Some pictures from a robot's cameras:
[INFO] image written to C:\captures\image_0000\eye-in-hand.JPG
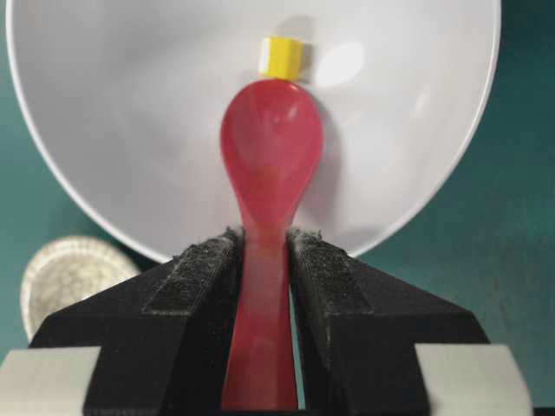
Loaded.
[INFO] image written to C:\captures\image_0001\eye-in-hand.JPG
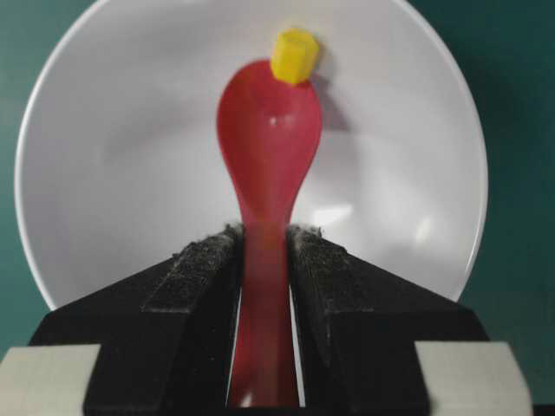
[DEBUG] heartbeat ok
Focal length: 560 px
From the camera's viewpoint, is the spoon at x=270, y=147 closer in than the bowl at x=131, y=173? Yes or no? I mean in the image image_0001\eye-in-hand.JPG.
Yes.
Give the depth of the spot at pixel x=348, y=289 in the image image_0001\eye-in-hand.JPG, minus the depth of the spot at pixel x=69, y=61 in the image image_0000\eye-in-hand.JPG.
-4.0 inches.
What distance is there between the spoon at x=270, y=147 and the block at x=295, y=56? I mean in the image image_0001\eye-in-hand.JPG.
1.4 inches.
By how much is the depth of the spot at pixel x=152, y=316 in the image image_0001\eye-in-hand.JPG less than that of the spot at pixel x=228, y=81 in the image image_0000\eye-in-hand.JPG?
5.8 inches.
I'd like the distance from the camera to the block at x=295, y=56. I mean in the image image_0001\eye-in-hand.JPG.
7.6 inches.
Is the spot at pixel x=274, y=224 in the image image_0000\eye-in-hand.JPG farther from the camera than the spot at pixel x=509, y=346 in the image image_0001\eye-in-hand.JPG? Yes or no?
No.
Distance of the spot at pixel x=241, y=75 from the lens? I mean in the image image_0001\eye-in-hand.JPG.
7.8 inches.
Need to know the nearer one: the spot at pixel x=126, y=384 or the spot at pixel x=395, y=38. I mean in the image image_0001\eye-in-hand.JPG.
The spot at pixel x=126, y=384.
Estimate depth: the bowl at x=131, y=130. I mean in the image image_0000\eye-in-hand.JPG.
8.6 inches.
